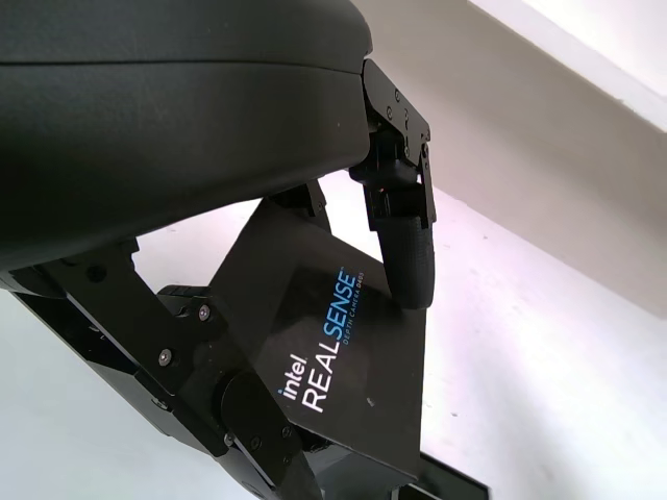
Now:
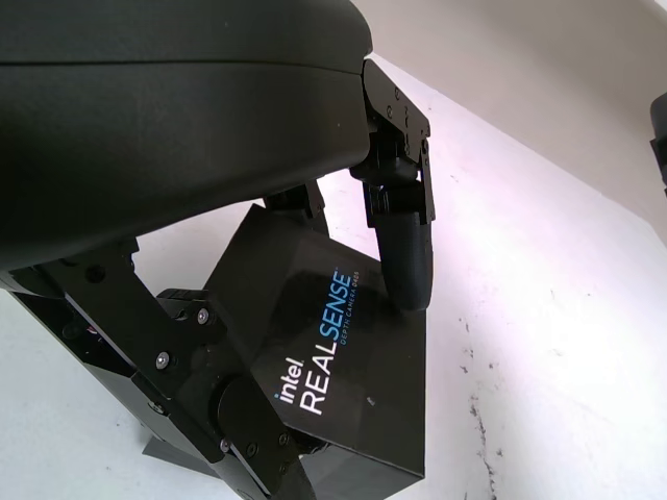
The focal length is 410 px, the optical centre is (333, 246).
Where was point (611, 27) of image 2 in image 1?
[632, 176]
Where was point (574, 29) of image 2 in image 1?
[600, 177]
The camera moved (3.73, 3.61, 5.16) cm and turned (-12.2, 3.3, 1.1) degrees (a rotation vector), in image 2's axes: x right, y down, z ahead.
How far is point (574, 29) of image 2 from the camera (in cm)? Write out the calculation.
Match in image 1: (600, 177)
Lens distortion: small
Without the rotation = (600, 177) rotated by (12.2, -3.3, -1.1) degrees = (580, 82)
Parallax in y = 82 - 29 = 53 px
Pixels from centre = 82 - 246 = -164 px
Depth = (focal length * move down - pixels from centre * move ahead) / parallax = (410 * 3.61 - (-164) * 5.16) / 53 = (1480.1 - (-846.24)) / 53 = 2326.34 / 53 = 43.9 cm
